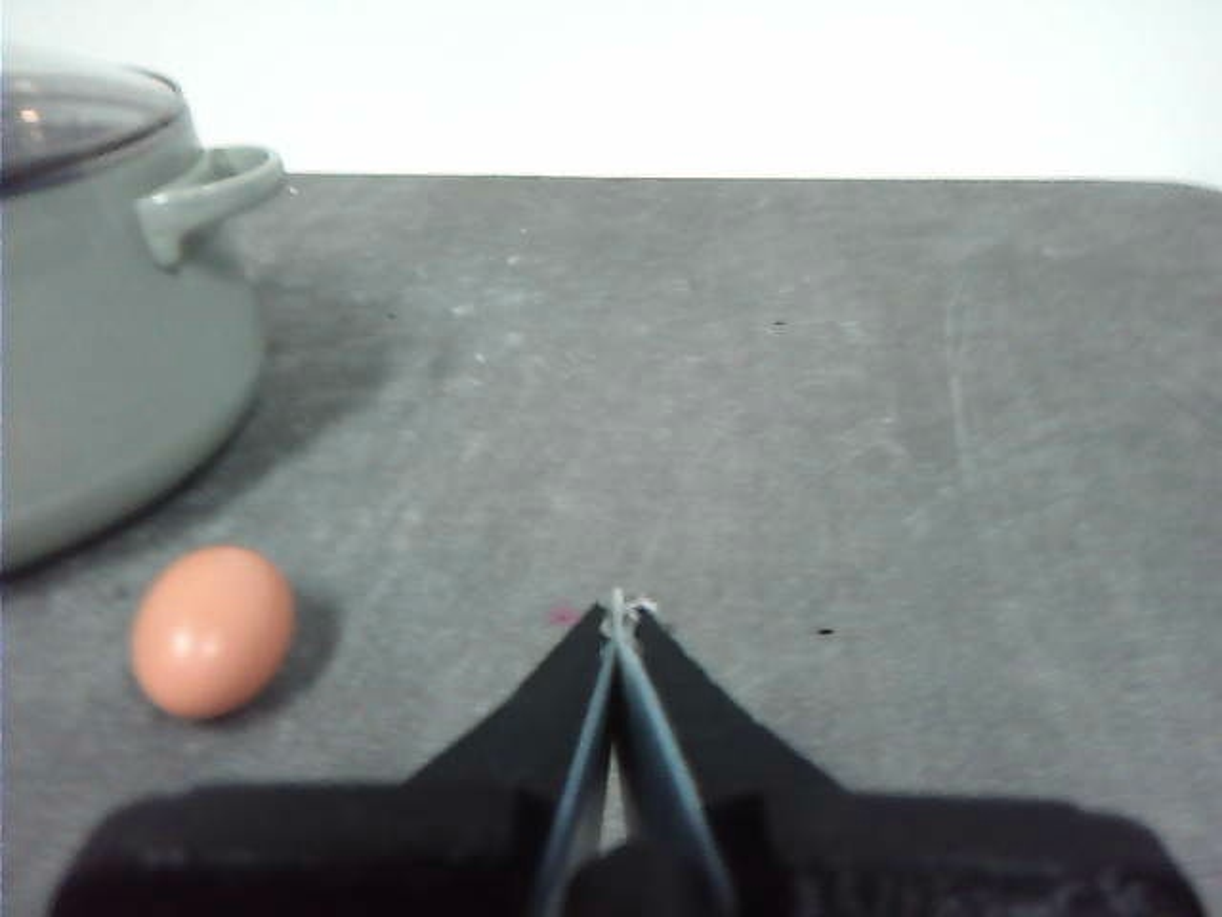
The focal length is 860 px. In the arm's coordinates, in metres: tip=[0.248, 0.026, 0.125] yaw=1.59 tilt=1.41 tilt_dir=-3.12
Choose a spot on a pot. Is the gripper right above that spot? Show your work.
Pot: at (134, 339)
Going straight down, the gripper lands: below the image
Offset right in the image ~ -0.173 m
Offset up in the image ~ 0.180 m
Image right, in the arm's axes = (cos(yaw), sin(yaw)) = (cos(1.59), sin(1.59)) = (-0.019, 1.000)
Image up, in the arm's axes = (-sin(yaw), cos(yaw)) = (-1.000, -0.019)
Move = offset right * image right + offset up * image up = -0.173 * (-0.019, 1.000) + 0.180 * (-1.000, -0.019) = (-0.177, -0.176) m
Target = tip + move = (0.248, 0.026) + (-0.177, -0.176) = (0.071, -0.150) m
Distance to move = sqrt((-0.177)**2 + (-0.176)**2) = 0.250 m
Lined up (within 0.02 m)? 0.250 >= 0.02, so no
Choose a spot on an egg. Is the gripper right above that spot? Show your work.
Egg: at (214, 619)
Going straight down, the gripper lands: below the image
Offset right in the image ~ -0.120 m
Offset up in the image ~ 0.090 m
Image right, in the arm's axes = (cos(yaw), sin(yaw)) = (cos(1.59), sin(1.59)) = (-0.019, 1.000)
Image up, in the arm's axes = (-sin(yaw), cos(yaw)) = (-1.000, -0.019)
Move = offset right * image right + offset up * image up = -0.120 * (-0.019, 1.000) + 0.090 * (-1.000, -0.019) = (-0.088, -0.122) m
Target = tip + move = (0.248, 0.026) + (-0.088, -0.122) = (0.160, -0.096) m
Distance to move = sqrt((-0.088)**2 + (-0.122)**2) = 0.150 m
Lined up (within 0.02 m)? 0.150 >= 0.02, so no
